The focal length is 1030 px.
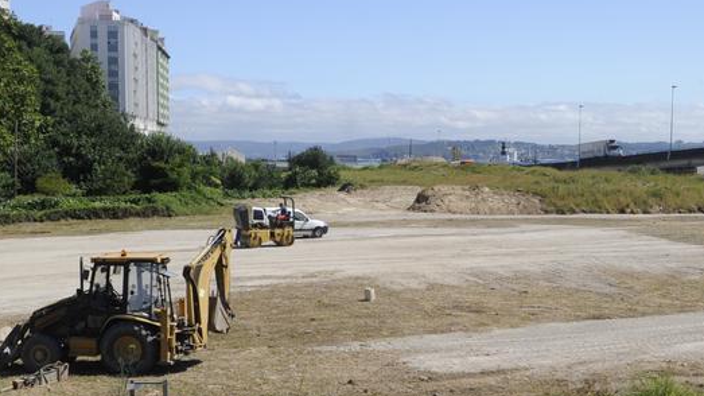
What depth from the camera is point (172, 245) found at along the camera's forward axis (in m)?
42.6

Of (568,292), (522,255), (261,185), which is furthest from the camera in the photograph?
(261,185)

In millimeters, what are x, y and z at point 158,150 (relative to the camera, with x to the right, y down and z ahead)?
(-13826, -3344, 74455)

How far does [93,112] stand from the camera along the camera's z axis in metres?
74.4

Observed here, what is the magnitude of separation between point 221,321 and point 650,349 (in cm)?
901

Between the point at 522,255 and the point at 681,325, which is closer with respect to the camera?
the point at 681,325

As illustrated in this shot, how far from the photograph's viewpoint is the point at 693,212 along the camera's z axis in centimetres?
6455

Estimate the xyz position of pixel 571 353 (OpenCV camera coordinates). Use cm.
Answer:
(437, 310, 2013)

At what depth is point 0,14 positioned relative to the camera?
72436 millimetres

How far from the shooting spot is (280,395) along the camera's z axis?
16.6 meters

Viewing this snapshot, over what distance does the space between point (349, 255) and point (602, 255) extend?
9.72m

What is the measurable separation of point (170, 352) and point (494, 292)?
13.5 metres

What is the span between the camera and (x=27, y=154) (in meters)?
65.6

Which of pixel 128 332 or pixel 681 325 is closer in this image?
pixel 128 332

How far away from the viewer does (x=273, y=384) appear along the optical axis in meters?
17.4

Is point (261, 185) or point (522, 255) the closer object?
point (522, 255)

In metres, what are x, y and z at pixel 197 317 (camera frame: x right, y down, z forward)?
(-2.87, 2.23, 19.13)

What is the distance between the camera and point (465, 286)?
100.0 feet

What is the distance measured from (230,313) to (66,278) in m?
11.3

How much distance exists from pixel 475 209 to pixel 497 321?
39212mm

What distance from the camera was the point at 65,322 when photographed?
60.9 ft

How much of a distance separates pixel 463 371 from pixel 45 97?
60204mm

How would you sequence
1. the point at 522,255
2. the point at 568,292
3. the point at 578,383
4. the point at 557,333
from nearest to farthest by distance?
the point at 578,383 < the point at 557,333 < the point at 568,292 < the point at 522,255
